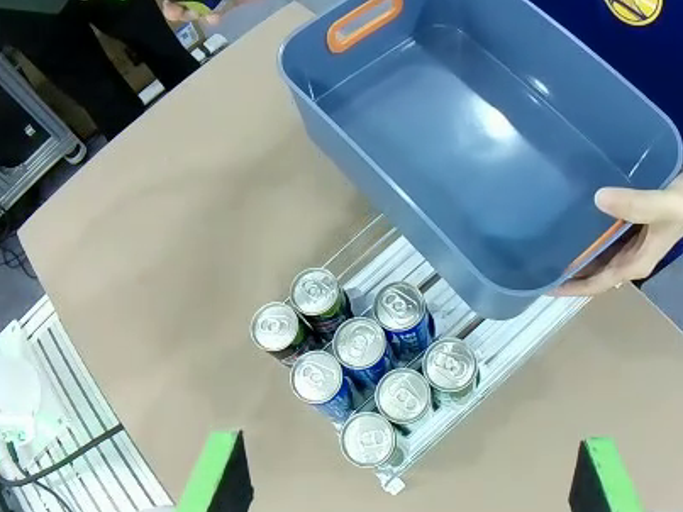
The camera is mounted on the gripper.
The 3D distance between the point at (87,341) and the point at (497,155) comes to 61.2 cm.
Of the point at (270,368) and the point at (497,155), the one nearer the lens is the point at (497,155).
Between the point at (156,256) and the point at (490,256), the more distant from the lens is the point at (156,256).
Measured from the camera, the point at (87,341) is 80.6 cm away.
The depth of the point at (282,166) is 84.1 cm.
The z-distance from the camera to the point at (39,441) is 89.7 cm.
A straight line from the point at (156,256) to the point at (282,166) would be 21.6 cm long.
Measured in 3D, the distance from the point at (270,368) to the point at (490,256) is 36.1 cm.
